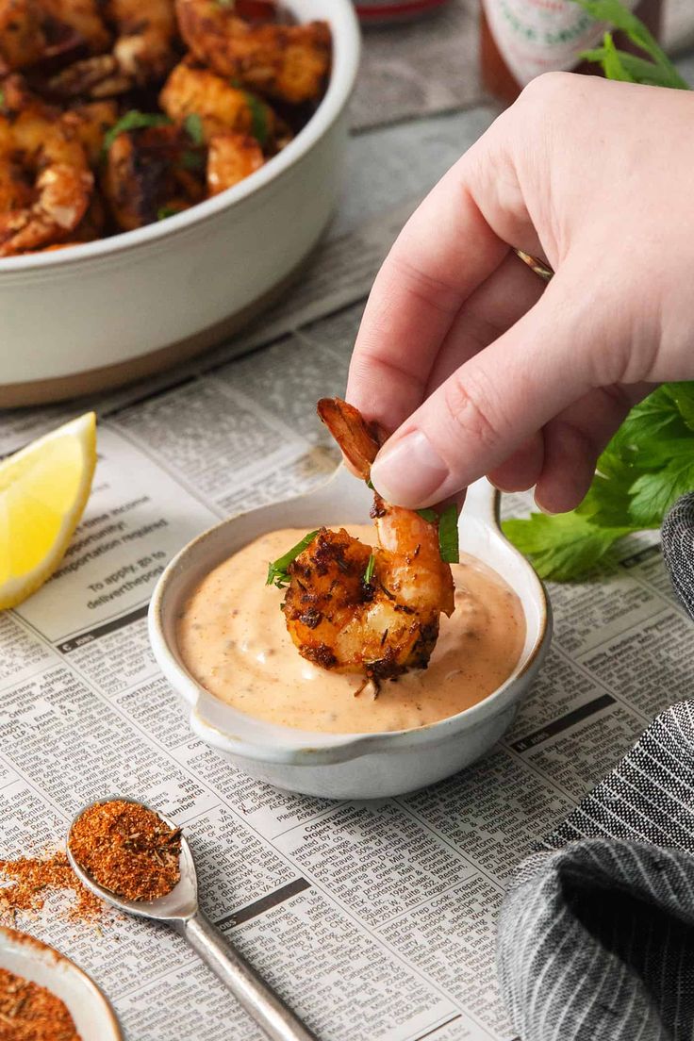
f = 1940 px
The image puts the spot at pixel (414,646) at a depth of four hundred seventy-one millimetres.
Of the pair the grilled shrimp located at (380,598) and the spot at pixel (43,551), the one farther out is the spot at pixel (43,551).
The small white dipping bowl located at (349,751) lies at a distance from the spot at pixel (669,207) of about one hundred forty-four millimetres.
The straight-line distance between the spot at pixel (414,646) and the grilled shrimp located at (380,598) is sixteen millimetres.
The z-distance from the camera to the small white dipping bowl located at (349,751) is four hundred fifty-one millimetres.
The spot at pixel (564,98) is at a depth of four hundred sixty-three millimetres.
